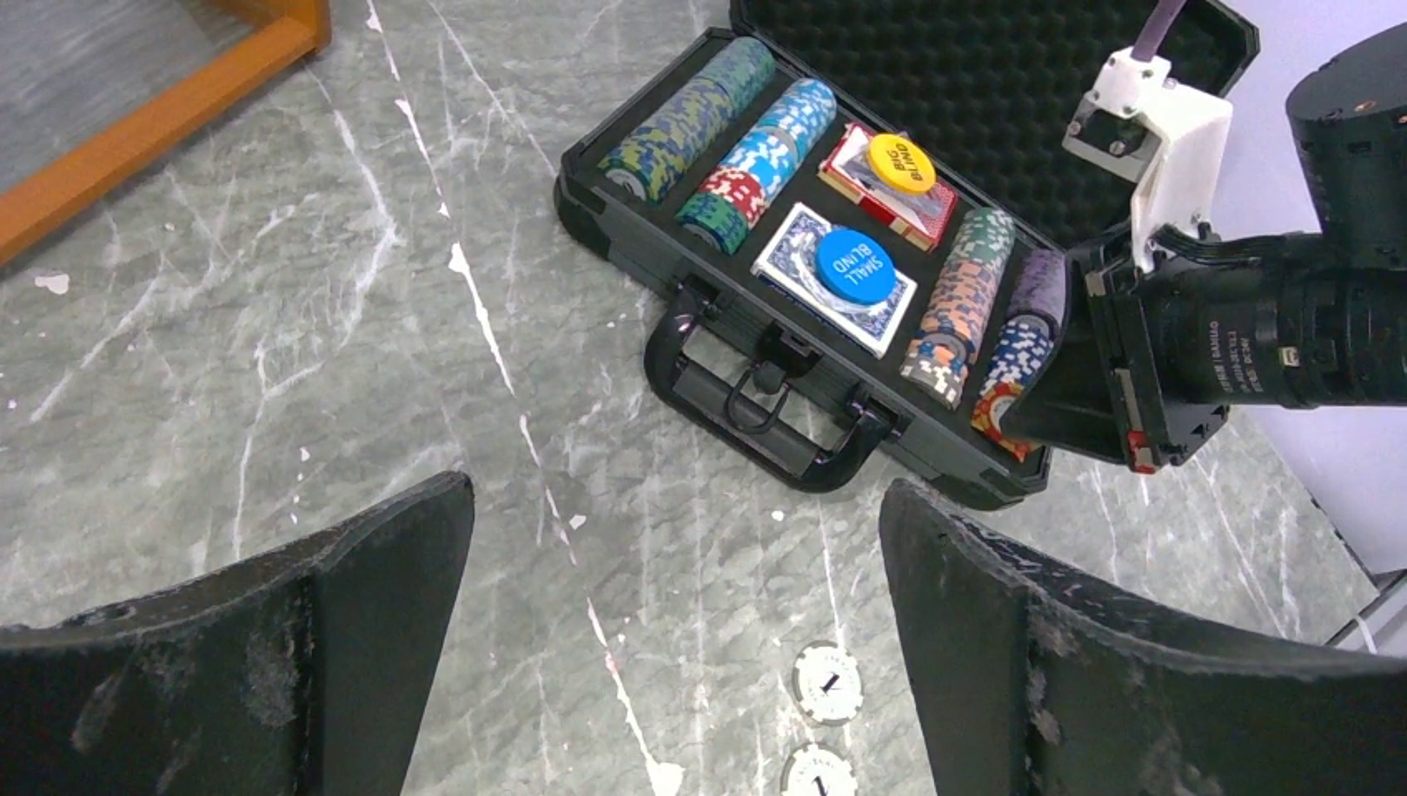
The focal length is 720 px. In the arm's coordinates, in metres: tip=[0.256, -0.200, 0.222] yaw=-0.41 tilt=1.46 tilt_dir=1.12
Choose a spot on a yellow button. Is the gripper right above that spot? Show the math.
Yellow button: at (901, 165)
Spot straight below the gripper: (513, 677)
Gap right in the picture ≈ 0.187 m
Gap up in the picture ≈ 0.317 m
Picture right, in the arm's axes = (cos(yaw), sin(yaw)) = (cos(-0.41), sin(-0.41)) = (0.917, -0.399)
Picture up, in the arm's axes = (-sin(yaw), cos(yaw)) = (0.399, 0.917)
Move = gap right × picture right + gap up × picture up = 0.187 × (0.917, -0.399) + 0.317 × (0.399, 0.917) = (0.298, 0.216) m
New position = tip + move = (0.256, -0.200) + (0.298, 0.216) = (0.554, 0.016) m
Length of the move = √(0.298² + 0.216²) = 0.368 m
Lined up (within 0.02 m)? 0.368 ≥ 0.02, so no
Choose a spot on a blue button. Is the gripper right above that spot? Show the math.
Blue button: at (851, 257)
Spot straight below the gripper: (513, 677)
Gap right in the picture ≈ 0.143 m
Gap up in the picture ≈ 0.223 m
Picture right, in the arm's axes = (cos(yaw), sin(yaw)) = (cos(-0.41), sin(-0.41)) = (0.917, -0.399)
Picture up, in the arm's axes = (-sin(yaw), cos(yaw)) = (0.399, 0.917)
Move = gap right × picture right + gap up × picture up = 0.143 × (0.917, -0.399) + 0.223 × (0.399, 0.917) = (0.220, 0.147) m
New position = tip + move = (0.256, -0.200) + (0.220, 0.147) = (0.476, -0.053) m
Length of the move = √(0.220² + 0.147²) = 0.265 m
Lined up (within 0.02 m)? 0.265 ≥ 0.02, so no
